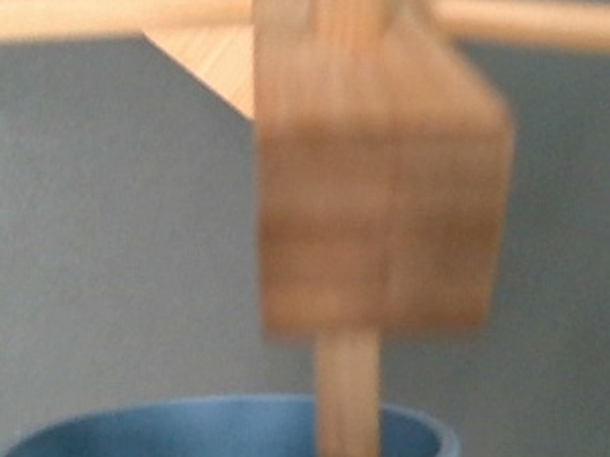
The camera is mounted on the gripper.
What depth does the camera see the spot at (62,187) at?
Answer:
44.2 cm
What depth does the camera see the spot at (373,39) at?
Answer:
9.5 cm
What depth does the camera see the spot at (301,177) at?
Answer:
7.9 cm
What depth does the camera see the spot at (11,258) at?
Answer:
46.0 cm
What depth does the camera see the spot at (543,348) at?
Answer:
50.8 cm
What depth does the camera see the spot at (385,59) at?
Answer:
9.1 cm
